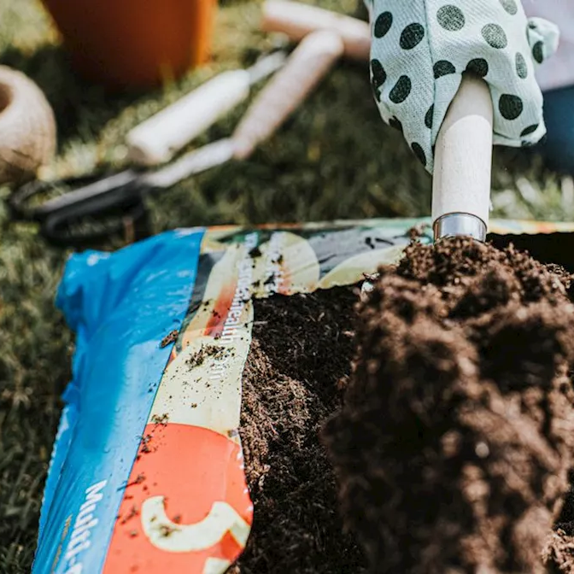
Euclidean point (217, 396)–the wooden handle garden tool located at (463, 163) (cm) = 17
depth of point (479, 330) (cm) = 46
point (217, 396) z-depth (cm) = 55
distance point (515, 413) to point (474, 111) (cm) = 18
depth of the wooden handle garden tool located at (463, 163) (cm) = 53
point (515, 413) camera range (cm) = 44
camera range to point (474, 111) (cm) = 55
